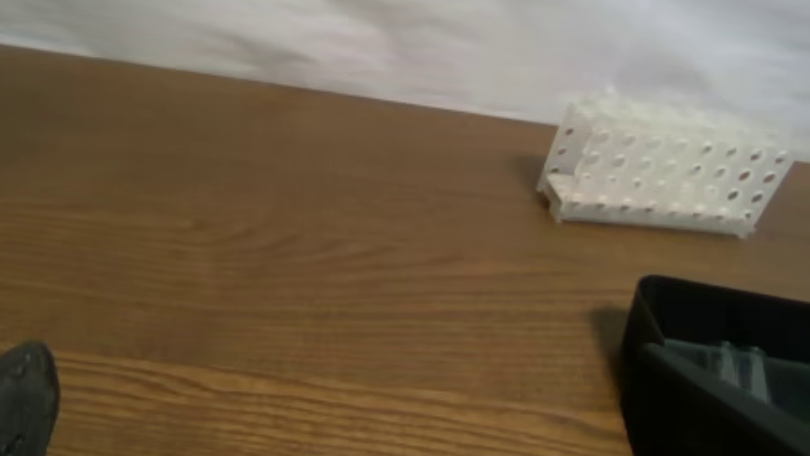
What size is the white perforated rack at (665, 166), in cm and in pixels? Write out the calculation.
Actual size ≈ 18.6 cm
Edge pixels: (547, 154), (784, 175)
Size in the image = √((784 − 547)² + (175 − 154)²) = 238 px
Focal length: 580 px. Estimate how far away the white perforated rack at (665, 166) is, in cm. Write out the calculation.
Depth = focal length × actual size / size in the image = 580 × 18.6 / 238 = 45.3 cm
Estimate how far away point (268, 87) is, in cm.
63.0
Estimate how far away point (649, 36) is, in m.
0.60
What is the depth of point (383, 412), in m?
0.30
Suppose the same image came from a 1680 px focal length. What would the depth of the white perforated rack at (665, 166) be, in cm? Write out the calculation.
Depth = focal length × actual size / size in the image = 1680 × 18.6 / 238 = 131.3 cm
